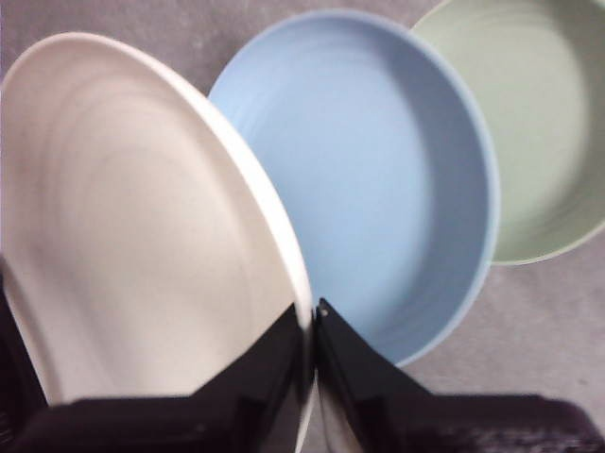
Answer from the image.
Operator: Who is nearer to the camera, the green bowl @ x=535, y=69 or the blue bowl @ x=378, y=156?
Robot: the blue bowl
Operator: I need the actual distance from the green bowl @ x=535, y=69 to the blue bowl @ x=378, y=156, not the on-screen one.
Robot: 16.1 centimetres
